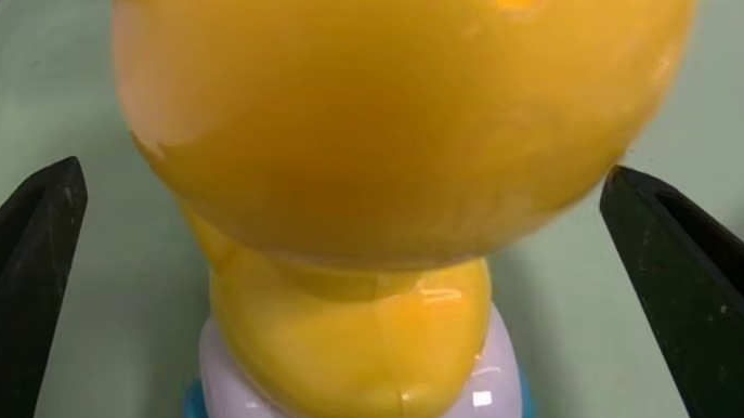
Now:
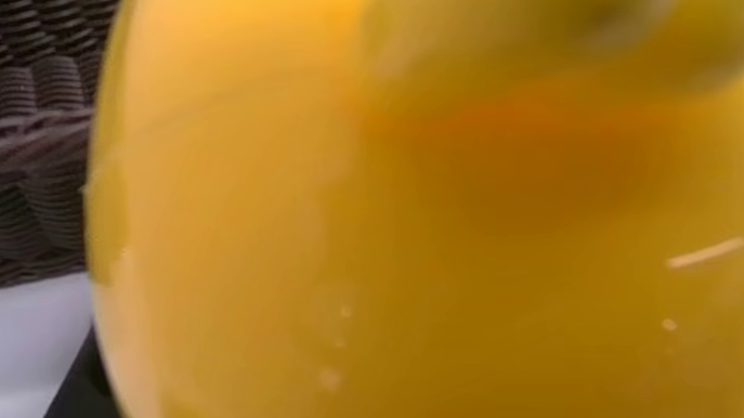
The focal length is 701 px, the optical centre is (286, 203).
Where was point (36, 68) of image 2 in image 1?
out of view
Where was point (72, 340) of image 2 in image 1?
out of view
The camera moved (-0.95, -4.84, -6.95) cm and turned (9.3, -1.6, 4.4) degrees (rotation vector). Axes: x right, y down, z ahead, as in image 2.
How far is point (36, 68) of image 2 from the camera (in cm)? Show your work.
Same point in image 1: out of view, so can't triangulate
Depth by eye ≈ 35.6 cm
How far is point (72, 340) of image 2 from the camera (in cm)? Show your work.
Same point in image 1: out of view, so can't triangulate
Depth by eye ≈ 26.6 cm
